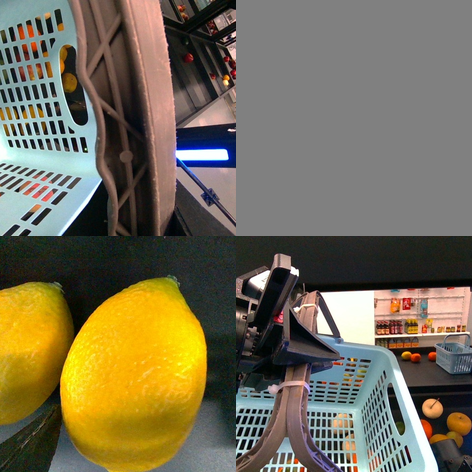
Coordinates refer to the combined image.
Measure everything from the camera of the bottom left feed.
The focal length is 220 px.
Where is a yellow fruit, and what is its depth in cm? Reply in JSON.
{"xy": [12, 351], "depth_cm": 9.2}
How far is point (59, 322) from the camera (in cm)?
10.5
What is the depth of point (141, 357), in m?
0.08
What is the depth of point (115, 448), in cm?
8.0
